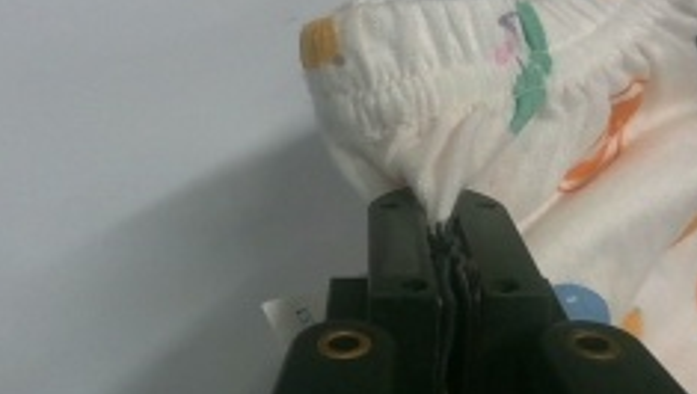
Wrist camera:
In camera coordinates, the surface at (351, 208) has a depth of 18.5 centimeters.
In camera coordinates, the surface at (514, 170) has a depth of 11.2 centimeters.
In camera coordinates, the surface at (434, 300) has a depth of 7.8 centimeters.
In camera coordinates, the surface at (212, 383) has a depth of 15.0 centimeters.
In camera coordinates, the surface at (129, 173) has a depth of 17.9 centimeters.
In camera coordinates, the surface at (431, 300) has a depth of 7.7 centimeters.
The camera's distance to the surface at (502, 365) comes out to 7.6 centimeters.
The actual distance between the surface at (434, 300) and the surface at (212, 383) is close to 8.9 centimeters.
